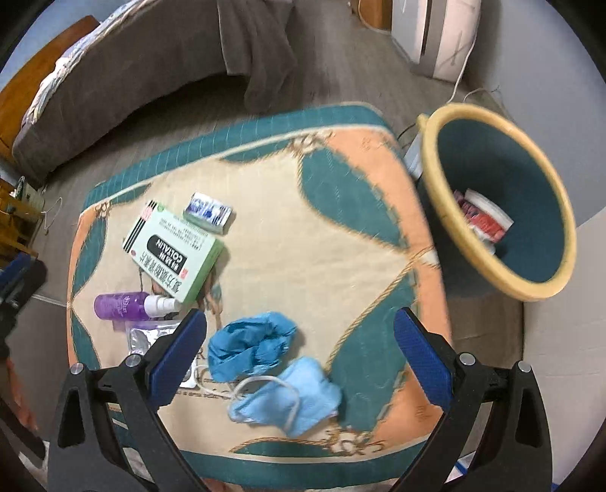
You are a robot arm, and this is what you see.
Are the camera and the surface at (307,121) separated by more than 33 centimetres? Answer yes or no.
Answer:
No.
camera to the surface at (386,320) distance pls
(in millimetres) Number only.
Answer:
171
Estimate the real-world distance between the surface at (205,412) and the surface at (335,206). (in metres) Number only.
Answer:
0.235
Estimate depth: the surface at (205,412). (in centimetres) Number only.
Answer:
16.7
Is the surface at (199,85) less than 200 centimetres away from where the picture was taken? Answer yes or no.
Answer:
Yes.
